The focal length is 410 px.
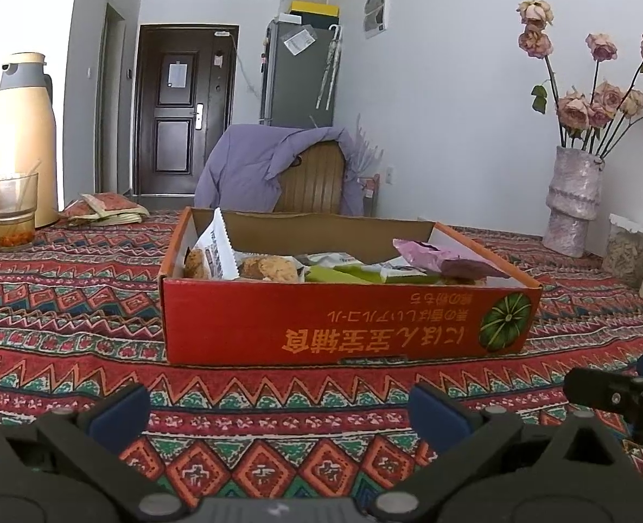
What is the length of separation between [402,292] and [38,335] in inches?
11.69

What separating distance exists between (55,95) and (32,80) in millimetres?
2231

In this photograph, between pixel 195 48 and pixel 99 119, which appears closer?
pixel 99 119

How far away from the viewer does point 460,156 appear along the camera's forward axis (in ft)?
4.800

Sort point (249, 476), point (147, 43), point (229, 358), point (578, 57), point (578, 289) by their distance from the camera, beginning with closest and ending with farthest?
1. point (249, 476)
2. point (229, 358)
3. point (578, 289)
4. point (578, 57)
5. point (147, 43)

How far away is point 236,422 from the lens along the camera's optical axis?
0.753 ft

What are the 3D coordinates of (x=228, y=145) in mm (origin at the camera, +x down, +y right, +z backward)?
(-386, -302, -1281)

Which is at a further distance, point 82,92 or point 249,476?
point 82,92

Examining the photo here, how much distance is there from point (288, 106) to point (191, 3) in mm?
2308

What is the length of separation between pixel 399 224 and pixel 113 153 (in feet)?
12.773

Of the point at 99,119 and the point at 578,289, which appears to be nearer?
the point at 578,289

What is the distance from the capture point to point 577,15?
0.792m

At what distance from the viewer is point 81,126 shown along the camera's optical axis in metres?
2.577

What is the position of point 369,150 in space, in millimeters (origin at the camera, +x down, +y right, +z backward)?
(-671, 300, -2394)

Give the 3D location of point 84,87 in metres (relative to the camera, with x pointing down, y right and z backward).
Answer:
(-1.381, -1.777, -2.528)

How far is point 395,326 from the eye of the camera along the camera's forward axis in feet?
1.001

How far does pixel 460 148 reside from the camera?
1.466 metres

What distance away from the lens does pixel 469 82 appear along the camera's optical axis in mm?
1365

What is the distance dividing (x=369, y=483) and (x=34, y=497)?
18.6cm

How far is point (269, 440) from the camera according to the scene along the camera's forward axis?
219 mm

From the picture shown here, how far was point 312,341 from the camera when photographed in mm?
293

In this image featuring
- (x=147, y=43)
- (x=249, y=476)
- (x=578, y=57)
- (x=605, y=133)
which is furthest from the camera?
(x=147, y=43)

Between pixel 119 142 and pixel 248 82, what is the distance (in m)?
1.657
